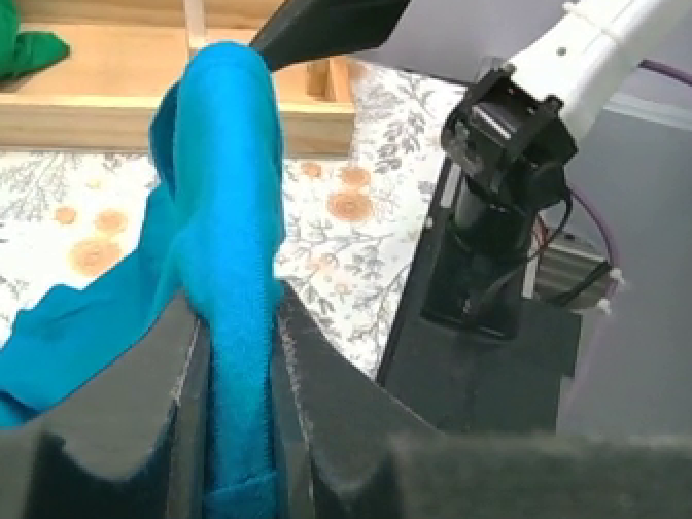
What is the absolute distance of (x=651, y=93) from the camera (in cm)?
87.7

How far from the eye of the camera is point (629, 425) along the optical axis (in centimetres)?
58.4

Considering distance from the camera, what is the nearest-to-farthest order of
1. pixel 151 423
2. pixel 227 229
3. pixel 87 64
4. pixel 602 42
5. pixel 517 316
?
pixel 151 423, pixel 227 229, pixel 602 42, pixel 517 316, pixel 87 64

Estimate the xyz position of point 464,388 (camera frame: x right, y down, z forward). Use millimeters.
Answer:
(81, 89, 585)

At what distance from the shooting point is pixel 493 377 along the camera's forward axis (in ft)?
1.949

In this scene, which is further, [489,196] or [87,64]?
[87,64]

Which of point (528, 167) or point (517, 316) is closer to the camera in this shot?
point (528, 167)

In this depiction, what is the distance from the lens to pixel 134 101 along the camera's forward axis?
68.6 centimetres

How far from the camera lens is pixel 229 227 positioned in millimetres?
129

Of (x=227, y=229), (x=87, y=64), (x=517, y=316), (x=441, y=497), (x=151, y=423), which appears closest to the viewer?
(x=441, y=497)

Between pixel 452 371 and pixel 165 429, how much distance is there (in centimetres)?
52.7

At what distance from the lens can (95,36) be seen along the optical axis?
2.741 feet

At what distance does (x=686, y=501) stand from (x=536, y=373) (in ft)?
1.917

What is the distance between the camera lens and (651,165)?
0.801 m

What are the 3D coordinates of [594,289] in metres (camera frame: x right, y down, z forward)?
(0.194, 0.022, 0.669)

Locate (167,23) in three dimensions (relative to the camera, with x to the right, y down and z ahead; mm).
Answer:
(-196, -260, 860)

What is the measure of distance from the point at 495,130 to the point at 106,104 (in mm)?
332

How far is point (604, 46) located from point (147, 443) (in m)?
0.545

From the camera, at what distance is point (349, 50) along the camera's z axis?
319 mm

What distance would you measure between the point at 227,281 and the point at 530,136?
0.467m

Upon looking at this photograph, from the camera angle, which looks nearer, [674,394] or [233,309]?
[233,309]

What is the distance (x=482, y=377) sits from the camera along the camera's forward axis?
23.34 inches

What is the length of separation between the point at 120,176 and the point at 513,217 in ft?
1.086
